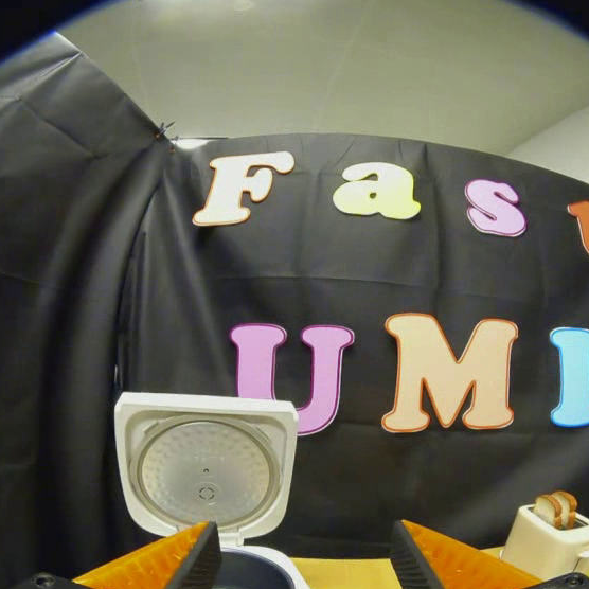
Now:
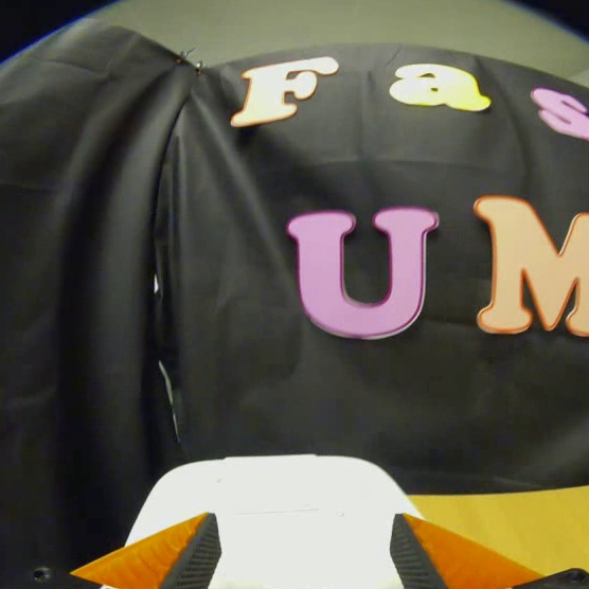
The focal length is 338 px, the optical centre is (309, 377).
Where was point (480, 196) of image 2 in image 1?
[391, 314]
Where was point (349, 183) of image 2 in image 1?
[284, 298]
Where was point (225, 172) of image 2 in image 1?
[182, 273]
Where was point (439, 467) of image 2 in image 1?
[353, 537]
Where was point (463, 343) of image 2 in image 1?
[373, 439]
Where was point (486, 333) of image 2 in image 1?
[390, 432]
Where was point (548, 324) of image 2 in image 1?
[444, 423]
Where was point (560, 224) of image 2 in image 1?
[463, 332]
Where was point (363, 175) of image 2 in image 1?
[297, 290]
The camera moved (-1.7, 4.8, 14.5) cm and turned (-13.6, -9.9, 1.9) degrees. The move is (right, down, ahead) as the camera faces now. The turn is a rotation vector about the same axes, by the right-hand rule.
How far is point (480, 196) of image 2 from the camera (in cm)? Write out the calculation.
Same point in image 1: (391, 314)
Lens distortion: too large to triangulate
Depth by eye ~ 48.7 cm
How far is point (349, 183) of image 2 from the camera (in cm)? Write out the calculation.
Same point in image 1: (284, 298)
Lens distortion: too large to triangulate
Depth by eye ~ 57.3 cm
